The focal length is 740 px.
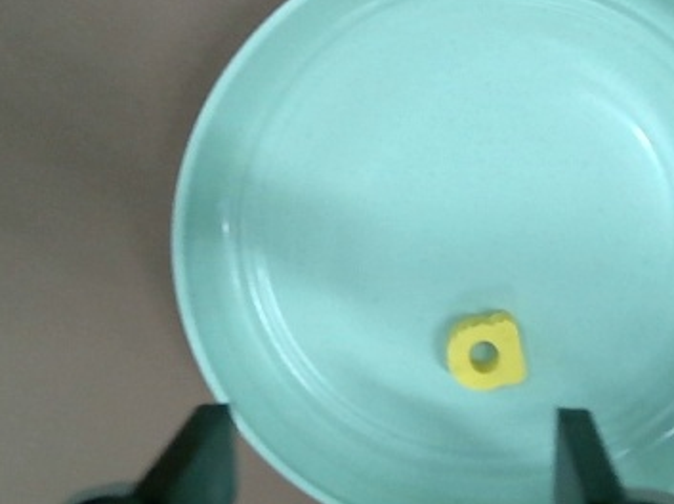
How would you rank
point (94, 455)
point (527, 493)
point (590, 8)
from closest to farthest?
1. point (590, 8)
2. point (527, 493)
3. point (94, 455)

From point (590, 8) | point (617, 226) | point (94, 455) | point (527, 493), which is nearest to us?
point (590, 8)

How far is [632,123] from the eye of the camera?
0.219 m

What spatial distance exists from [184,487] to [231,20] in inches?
5.86

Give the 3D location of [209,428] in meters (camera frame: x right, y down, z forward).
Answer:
(-0.024, 0.034, 0.152)

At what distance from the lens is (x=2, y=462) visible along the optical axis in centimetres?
29.4

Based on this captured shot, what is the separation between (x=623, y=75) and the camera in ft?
0.702

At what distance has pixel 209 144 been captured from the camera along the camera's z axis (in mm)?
223

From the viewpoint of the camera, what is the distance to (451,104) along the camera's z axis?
0.226 metres

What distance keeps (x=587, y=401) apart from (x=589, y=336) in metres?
0.024

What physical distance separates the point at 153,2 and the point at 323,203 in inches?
3.24

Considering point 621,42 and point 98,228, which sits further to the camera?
point 98,228

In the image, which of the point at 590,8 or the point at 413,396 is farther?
the point at 413,396

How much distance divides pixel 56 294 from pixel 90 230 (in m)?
0.027

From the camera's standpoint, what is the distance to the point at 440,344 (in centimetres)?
25.2

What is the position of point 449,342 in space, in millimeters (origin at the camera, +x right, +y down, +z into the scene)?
(38, 30, 250)

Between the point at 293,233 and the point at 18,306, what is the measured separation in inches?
3.98

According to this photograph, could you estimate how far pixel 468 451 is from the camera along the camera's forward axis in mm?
259

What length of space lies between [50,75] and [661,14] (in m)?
0.191

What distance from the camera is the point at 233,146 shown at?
22.8 centimetres

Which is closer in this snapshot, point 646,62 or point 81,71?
point 646,62

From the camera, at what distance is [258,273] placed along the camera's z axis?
0.248m

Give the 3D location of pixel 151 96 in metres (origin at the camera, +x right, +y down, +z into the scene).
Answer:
(-0.059, -0.050, 0.244)
